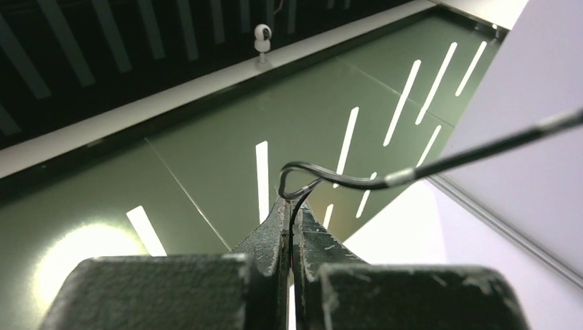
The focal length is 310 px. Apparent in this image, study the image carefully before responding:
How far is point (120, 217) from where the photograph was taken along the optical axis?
3.286ft

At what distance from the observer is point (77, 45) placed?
44.91 inches

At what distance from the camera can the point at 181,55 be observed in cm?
143.1

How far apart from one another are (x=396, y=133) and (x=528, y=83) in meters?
0.70

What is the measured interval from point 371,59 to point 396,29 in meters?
0.52

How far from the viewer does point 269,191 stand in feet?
3.70

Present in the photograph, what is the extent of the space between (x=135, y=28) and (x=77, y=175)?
2.055ft

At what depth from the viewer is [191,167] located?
1.17m

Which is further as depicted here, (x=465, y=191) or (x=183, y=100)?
(x=183, y=100)

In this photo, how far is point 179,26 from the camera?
1360 mm

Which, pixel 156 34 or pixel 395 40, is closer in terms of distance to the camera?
pixel 156 34

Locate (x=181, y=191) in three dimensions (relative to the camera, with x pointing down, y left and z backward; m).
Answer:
(0.094, 0.387, -1.087)

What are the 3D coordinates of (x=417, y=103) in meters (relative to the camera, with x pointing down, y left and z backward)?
(-0.316, -0.650, -1.584)

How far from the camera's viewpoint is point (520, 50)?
71.4 cm

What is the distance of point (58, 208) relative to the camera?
1007 mm

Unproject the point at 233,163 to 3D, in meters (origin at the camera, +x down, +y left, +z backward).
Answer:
(-0.007, 0.226, -1.208)

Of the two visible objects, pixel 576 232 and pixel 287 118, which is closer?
pixel 576 232

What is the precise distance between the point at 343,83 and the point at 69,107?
4.110ft

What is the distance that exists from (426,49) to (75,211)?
2.06 meters

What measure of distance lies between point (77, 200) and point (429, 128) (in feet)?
4.79

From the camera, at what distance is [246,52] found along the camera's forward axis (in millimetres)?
1645

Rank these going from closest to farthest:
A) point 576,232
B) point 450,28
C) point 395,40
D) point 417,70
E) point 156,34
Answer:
1. point 576,232
2. point 156,34
3. point 417,70
4. point 395,40
5. point 450,28

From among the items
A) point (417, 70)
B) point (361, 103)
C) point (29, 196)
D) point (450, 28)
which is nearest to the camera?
point (29, 196)
